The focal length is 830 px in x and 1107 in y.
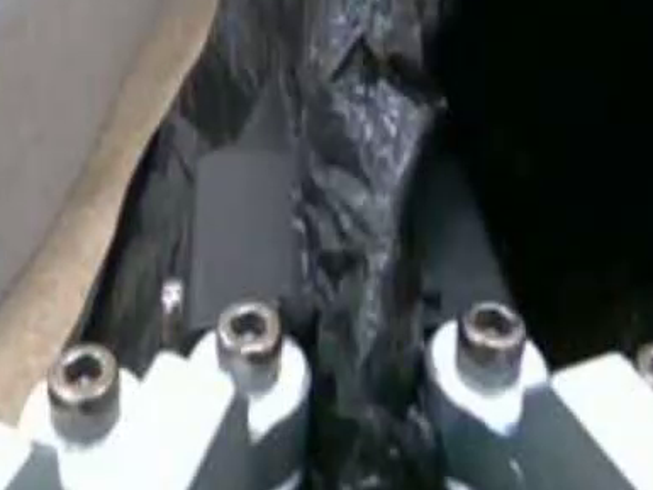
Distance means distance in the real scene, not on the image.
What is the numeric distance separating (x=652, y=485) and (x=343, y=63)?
0.052 meters

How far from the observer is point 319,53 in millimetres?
109

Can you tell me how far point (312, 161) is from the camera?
10.8 centimetres

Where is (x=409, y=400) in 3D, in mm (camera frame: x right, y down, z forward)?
(9, 13, 100)

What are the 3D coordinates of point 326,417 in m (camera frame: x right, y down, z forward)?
(0.000, 0.015, 0.100)

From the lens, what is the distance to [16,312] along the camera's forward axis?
2.017 feet

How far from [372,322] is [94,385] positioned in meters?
0.032

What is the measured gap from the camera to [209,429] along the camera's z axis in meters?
0.084

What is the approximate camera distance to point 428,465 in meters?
0.099

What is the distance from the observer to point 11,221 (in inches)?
23.85

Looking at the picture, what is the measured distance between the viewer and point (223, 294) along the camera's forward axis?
4.05 inches

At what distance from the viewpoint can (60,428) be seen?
88 millimetres

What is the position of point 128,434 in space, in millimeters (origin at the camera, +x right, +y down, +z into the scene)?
(-20, 14, 81)

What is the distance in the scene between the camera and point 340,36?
4.26 inches
